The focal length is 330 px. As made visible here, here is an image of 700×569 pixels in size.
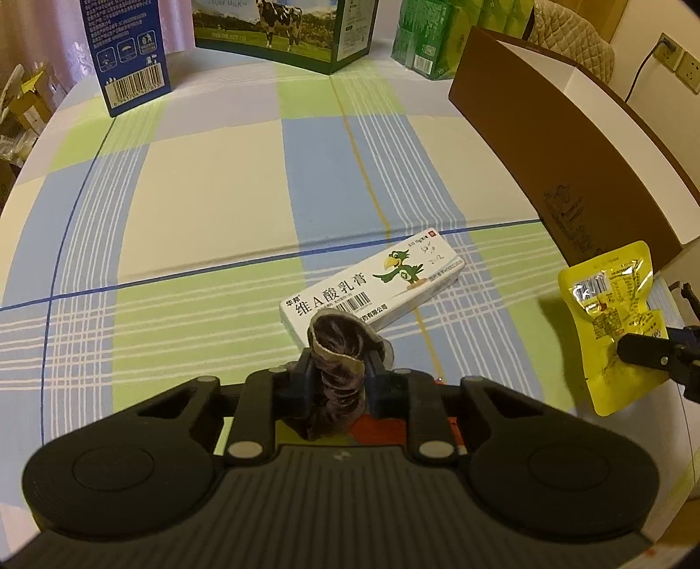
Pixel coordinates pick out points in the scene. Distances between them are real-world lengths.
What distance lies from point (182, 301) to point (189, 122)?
0.223 m

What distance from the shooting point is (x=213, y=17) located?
0.358 m

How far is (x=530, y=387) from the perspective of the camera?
20.7cm

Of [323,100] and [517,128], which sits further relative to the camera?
[323,100]

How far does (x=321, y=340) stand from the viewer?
6.11 inches

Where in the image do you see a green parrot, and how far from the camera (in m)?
(402, 274), 0.213 m

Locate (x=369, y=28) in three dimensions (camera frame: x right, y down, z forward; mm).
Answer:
(38, -384, 391)

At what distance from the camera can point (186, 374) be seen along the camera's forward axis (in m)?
0.187

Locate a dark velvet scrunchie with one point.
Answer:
[339, 349]

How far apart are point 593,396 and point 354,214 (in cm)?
23.5

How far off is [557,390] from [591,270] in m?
0.096

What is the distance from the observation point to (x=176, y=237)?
0.771ft

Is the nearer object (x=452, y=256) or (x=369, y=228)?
(x=452, y=256)

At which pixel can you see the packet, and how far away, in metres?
(613,314), 0.169 metres

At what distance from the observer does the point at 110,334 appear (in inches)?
7.46

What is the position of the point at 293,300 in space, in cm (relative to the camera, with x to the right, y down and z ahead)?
(-3.0, 1.2, 19.4)

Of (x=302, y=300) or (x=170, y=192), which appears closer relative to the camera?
(x=302, y=300)

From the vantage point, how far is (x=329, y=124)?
1.065 feet

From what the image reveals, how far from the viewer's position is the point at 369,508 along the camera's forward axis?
0.149 feet

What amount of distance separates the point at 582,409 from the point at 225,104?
0.474 meters
